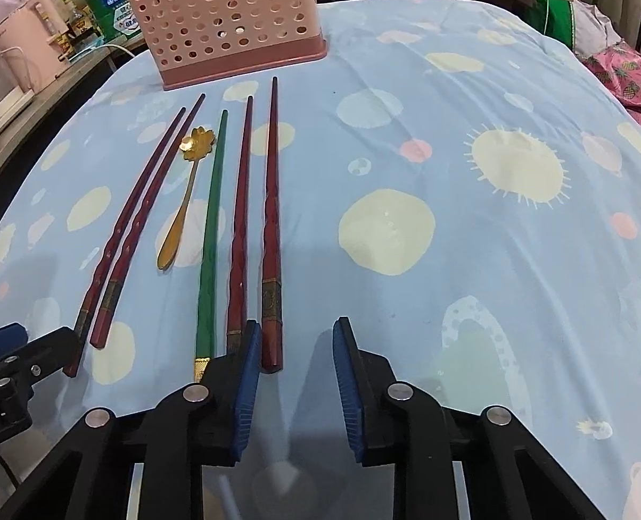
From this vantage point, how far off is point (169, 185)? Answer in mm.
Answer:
203 millimetres
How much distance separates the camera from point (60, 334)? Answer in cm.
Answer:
12.6 centimetres
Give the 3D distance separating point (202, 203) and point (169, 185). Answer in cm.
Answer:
4.0 centimetres
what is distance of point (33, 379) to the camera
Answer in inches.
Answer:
3.9 inches
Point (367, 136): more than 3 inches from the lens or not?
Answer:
Yes
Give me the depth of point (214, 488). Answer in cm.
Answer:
10.0 centimetres
